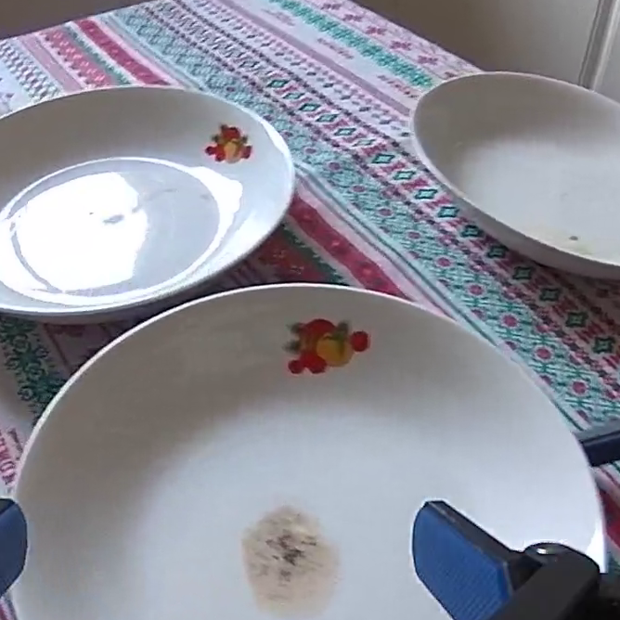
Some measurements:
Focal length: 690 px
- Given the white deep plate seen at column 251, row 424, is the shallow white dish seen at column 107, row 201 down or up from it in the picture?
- Up
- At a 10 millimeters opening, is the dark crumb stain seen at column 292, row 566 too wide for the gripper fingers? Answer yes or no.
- Yes
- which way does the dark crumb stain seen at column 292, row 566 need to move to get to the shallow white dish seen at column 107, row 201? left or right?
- Left
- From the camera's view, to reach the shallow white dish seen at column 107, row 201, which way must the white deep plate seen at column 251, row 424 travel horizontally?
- Left
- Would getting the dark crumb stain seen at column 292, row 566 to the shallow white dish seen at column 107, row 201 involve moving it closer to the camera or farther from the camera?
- Farther
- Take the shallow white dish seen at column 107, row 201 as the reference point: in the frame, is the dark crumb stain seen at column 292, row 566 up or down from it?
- Down
